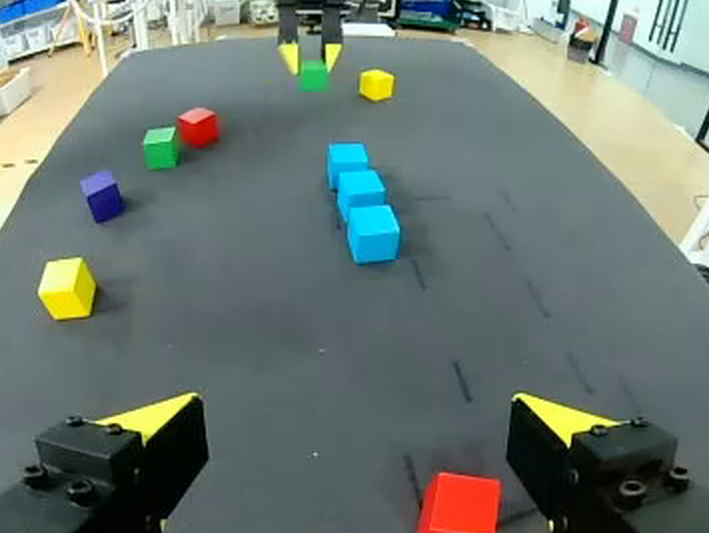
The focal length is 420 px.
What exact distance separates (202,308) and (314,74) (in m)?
0.303

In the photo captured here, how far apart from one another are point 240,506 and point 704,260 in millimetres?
1692

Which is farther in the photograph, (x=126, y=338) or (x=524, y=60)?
(x=524, y=60)

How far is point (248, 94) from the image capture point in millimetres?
505

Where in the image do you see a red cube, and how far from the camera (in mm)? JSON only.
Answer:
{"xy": [460, 510], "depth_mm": 160}

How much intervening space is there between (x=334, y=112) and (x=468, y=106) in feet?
0.604

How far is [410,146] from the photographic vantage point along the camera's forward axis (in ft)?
1.417

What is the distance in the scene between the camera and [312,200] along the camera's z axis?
1.166 feet

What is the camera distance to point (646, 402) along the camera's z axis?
0.228m

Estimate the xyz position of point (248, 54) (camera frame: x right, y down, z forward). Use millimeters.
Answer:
(-178, -348, 620)

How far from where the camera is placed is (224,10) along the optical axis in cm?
325.3

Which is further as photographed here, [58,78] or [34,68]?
[34,68]

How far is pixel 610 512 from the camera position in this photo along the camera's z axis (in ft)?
0.175

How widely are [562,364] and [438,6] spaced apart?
13.847 feet

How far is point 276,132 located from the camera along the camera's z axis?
0.435 m

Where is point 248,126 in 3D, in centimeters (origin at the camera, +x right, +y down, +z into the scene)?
(-11.9, -15.5, 44.2)

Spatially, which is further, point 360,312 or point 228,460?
point 360,312

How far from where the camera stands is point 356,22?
236.5 cm
